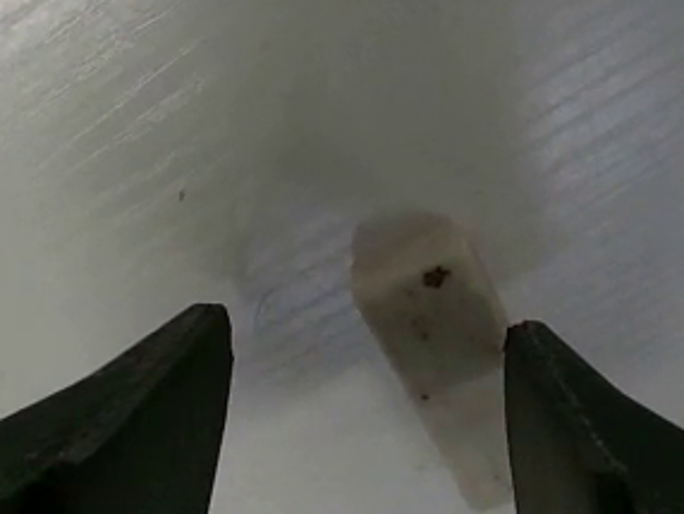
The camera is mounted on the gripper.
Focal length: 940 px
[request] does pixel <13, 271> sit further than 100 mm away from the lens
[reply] Yes
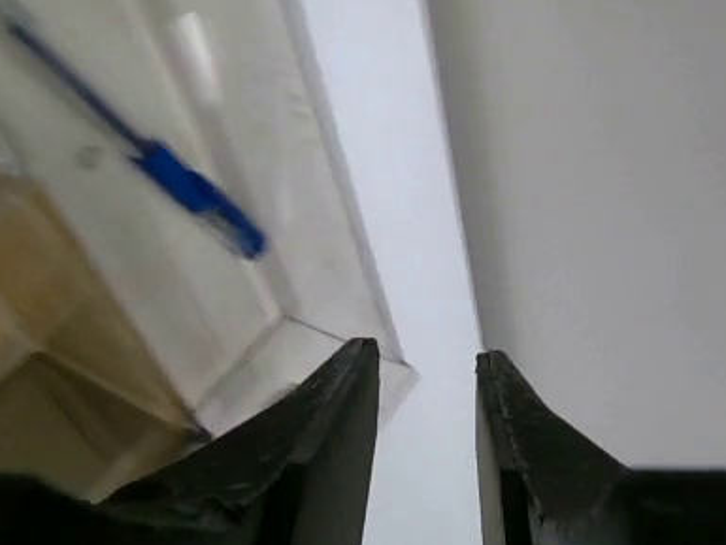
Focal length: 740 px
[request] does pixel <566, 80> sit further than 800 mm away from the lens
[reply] No
